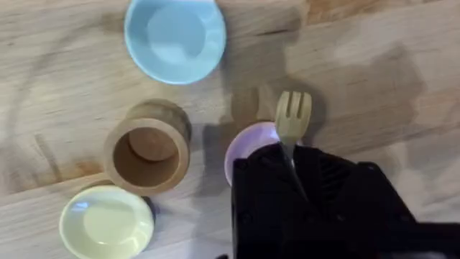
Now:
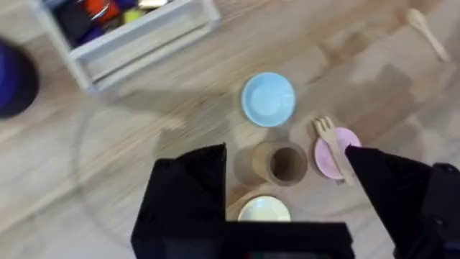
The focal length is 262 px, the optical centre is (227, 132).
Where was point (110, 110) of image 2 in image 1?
out of view
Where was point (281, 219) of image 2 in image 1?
[141, 225]
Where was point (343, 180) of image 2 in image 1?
hidden
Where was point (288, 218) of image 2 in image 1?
[152, 228]
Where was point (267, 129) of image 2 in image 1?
[161, 84]
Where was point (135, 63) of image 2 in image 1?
out of view
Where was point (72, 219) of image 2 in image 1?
out of view
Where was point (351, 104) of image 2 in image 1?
[317, 94]
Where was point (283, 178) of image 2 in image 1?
[141, 176]
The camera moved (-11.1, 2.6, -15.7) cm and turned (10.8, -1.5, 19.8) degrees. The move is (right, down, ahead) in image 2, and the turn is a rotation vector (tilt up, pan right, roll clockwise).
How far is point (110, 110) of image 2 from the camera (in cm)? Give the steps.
Same point in image 1: out of view, so can't triangulate
Depth by eye ~ 34.4 cm
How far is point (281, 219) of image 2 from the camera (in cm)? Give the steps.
Same point in image 1: (141, 225)
Lens distortion: small
Corrected for the turn = (141, 225) rotated by (-10.8, 1.5, -19.8) degrees = (189, 309)
Parallax in x = 189 - 281 = -92 px
Pixels from centre = 189 - 227 = -38 px
Depth = (focal length * move right - pixels from centre * move ahead) / parallax = (262 * (-11.1) - (-38) * (-15.7)) / (-92) = (-2908.2 - 596.6) / (-92) = -3504.8 / (-92) = 38.1 cm
